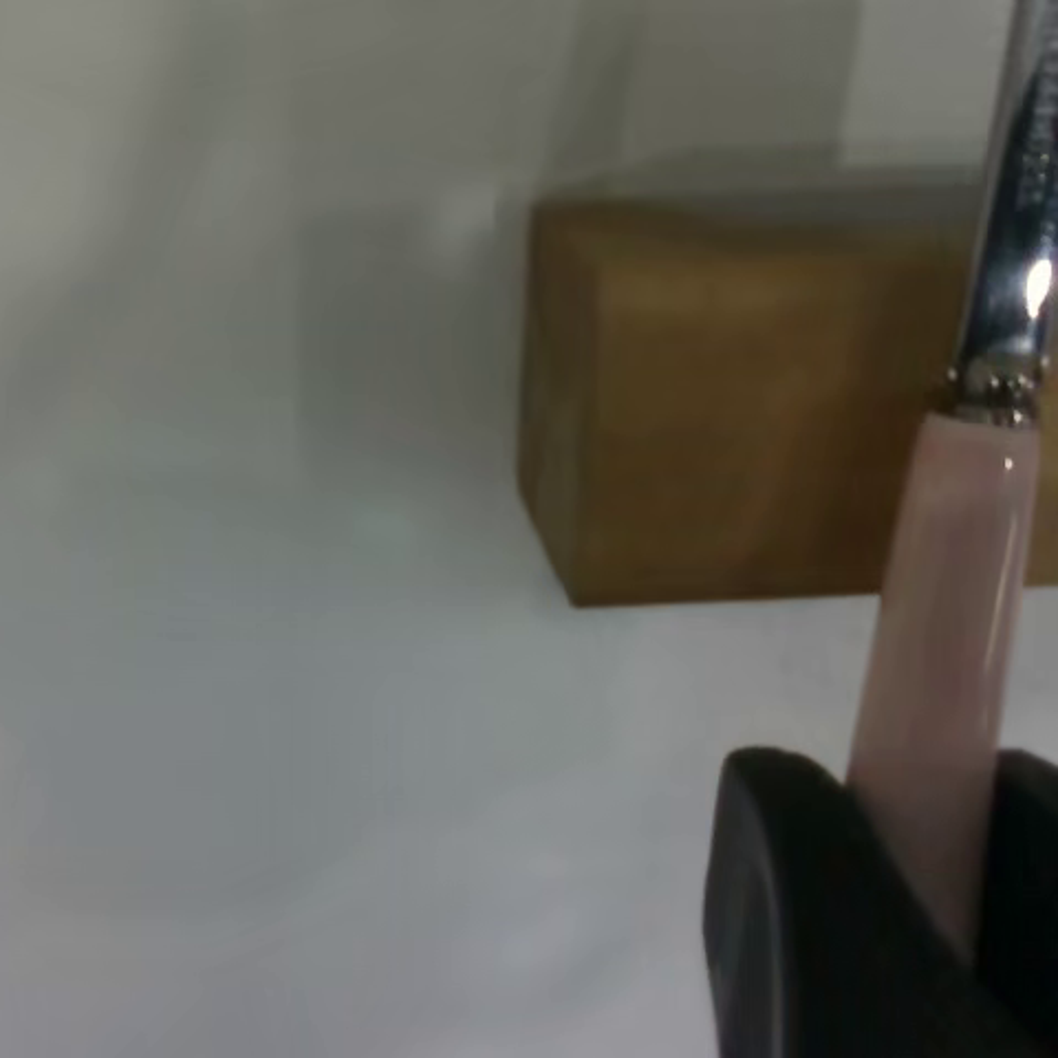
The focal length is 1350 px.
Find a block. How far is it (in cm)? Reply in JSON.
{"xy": [728, 397], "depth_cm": 11.2}
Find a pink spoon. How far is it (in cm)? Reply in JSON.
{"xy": [948, 640], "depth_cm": 10.9}
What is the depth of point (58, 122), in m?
0.13
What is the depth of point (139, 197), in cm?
13.0
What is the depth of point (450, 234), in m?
0.14
